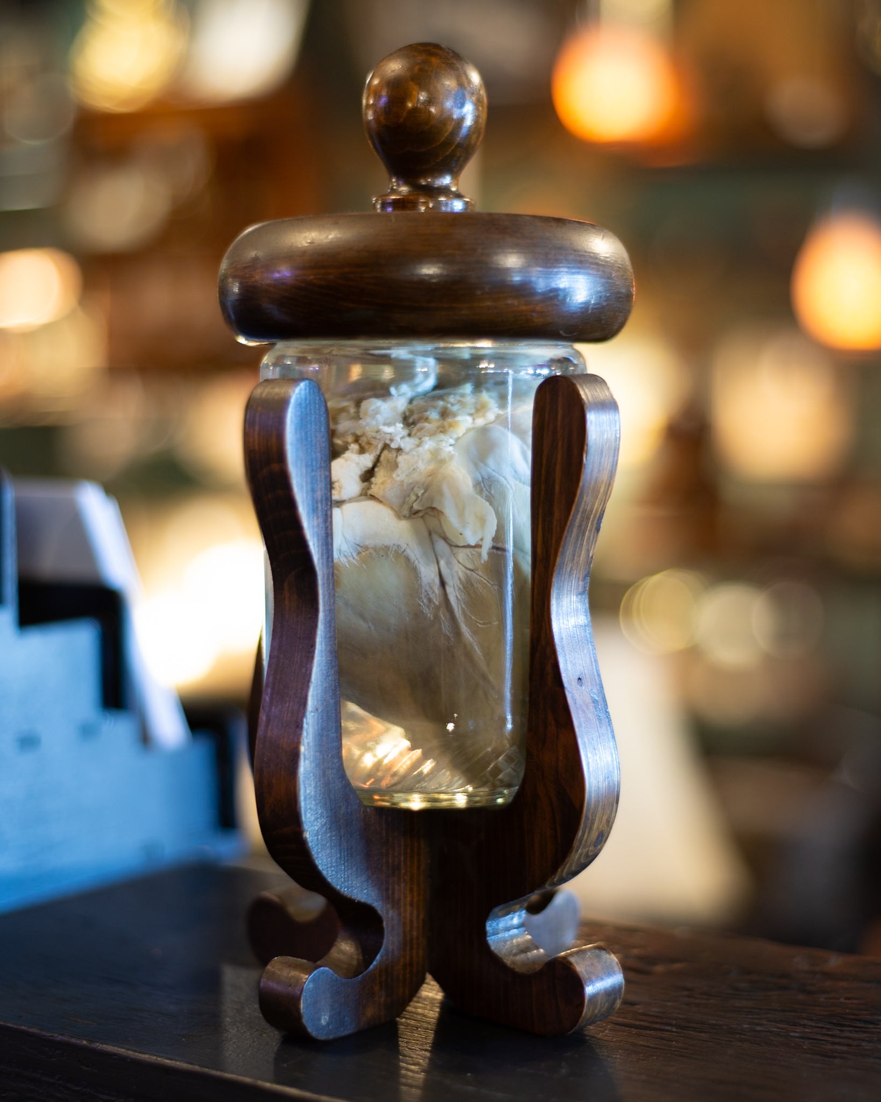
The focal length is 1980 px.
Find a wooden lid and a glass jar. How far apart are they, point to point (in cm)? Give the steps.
Wooden lid: pixel (424, 241), depth ≈ 59.1 cm
Glass jar: pixel (430, 559), depth ≈ 62.0 cm
Gap in the image plane ≈ 9.5 cm
Depth gap = 62.0 - 59.1 = 2.9 cm
Total distance = √(gap in the image plane² + depth gap²) = √(9.5² + 2.9²) = 9.9 cm
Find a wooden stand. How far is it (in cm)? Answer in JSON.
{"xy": [297, 739], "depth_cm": 60.5}
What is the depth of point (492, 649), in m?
0.628
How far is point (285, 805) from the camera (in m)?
0.605
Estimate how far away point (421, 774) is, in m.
0.624
